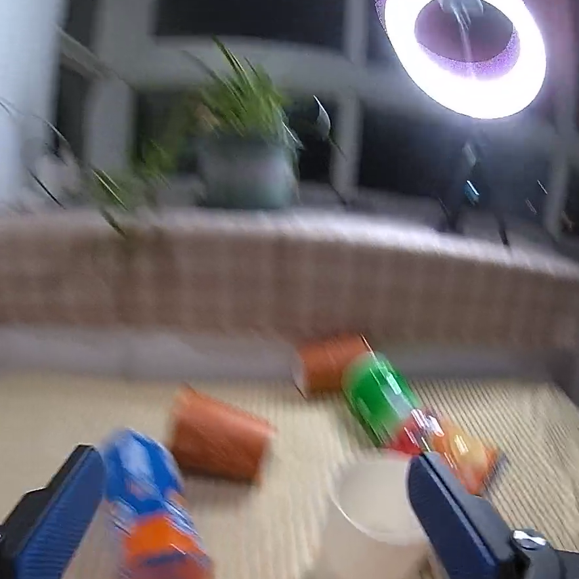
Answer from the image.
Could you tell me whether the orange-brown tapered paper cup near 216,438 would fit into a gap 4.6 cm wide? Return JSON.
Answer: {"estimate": false}
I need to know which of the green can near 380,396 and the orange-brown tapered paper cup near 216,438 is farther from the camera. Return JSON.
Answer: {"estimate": "green can"}
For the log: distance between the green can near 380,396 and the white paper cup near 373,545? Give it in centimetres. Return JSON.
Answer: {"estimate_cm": 22.4}
